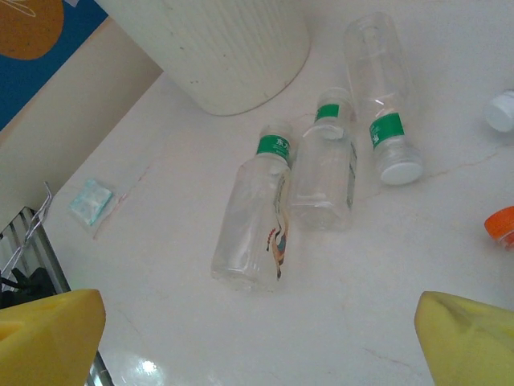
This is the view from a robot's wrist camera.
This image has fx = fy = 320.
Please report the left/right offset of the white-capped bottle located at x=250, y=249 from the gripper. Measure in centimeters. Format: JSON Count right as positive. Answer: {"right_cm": -0.7}
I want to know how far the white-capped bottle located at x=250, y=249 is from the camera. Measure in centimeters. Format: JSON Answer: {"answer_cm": 28.7}
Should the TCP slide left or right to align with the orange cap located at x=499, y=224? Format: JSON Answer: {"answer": "right"}
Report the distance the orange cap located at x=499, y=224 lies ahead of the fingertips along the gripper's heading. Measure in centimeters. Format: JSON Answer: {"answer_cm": 13.0}
